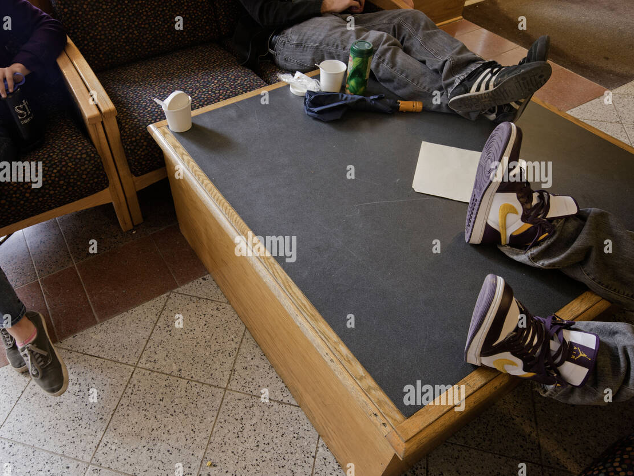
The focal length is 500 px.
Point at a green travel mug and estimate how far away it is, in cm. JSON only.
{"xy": [359, 67], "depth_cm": 129.0}
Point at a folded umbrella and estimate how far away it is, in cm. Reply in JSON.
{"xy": [355, 103], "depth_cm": 129.7}
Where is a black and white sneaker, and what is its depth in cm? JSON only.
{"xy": [498, 86], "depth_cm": 116.5}
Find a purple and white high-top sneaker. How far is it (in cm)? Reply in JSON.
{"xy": [526, 339], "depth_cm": 83.4}
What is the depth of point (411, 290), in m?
0.955
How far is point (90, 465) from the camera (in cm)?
107.4
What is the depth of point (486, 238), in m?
1.003
